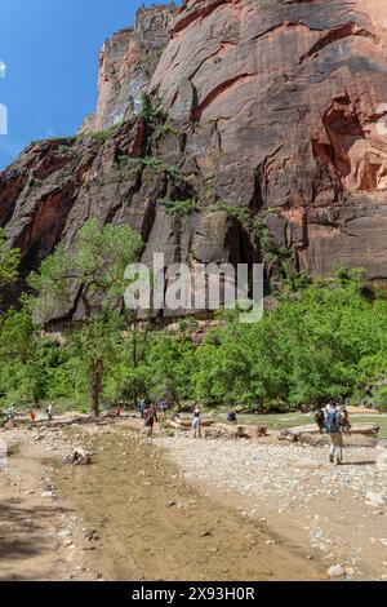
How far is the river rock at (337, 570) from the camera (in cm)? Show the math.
Endpoints: (326, 572), (345, 572)
Physical span: about 24.9 cm
Span in pixels = 345 - 326 = 19 px
Focal length: about 480 px
Distance = focal length * physical span / span in pixels = 480 * 24.9 / 19 = 629.1 cm
